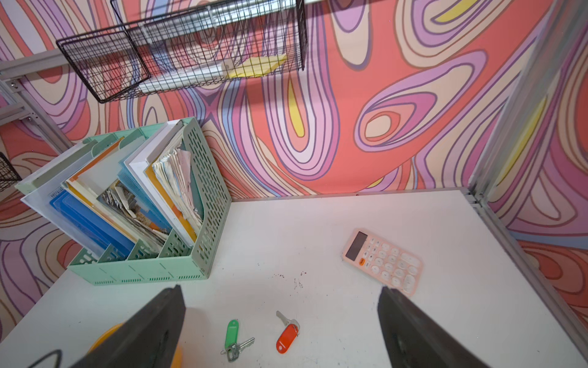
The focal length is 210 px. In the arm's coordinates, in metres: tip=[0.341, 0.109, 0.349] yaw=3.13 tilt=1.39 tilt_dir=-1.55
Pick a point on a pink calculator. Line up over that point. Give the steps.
Pink calculator: pixel (382, 259)
Going straight down, the gripper lands: below the image
Gap right in the image: about 0.157 m
Gap up in the image: about 0.213 m
Image right, in the arm's axes = (cos(yaw), sin(yaw)) = (cos(3.13), sin(3.13)) = (-1.000, 0.012)
Image up, in the arm's axes = (-sin(yaw), cos(yaw)) = (-0.012, -1.000)
Move = gap right * image right + gap up * image up = 0.157 * (-1.000, 0.012) + 0.213 * (-0.012, -1.000) = (-0.160, -0.211) m
New position = tip + move = (0.341, 0.109) + (-0.160, -0.211) = (0.181, -0.102) m
Distance to move = sqrt((-0.160)^2 + (-0.211)^2) = 0.265 m
Already lined up (within 0.02 m)? 0.265 >= 0.02, so no
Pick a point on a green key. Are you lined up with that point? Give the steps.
Green key: pixel (233, 325)
Going straight down, the gripper lands: below the image
Gap right in the image: about -0.160 m
Gap up in the image: about 0.122 m
Image right, in the arm's axes = (cos(yaw), sin(yaw)) = (cos(3.13), sin(3.13)) = (-1.000, 0.012)
Image up, in the arm's axes = (-sin(yaw), cos(yaw)) = (-0.012, -1.000)
Move = gap right * image right + gap up * image up = -0.160 * (-1.000, 0.012) + 0.122 * (-0.012, -1.000) = (0.159, -0.124) m
New position = tip + move = (0.341, 0.109) + (0.159, -0.124) = (0.500, -0.015) m
Distance to move = sqrt(0.159^2 + (-0.124)^2) = 0.202 m
Lined up (within 0.02 m)? 0.202 >= 0.02, so no
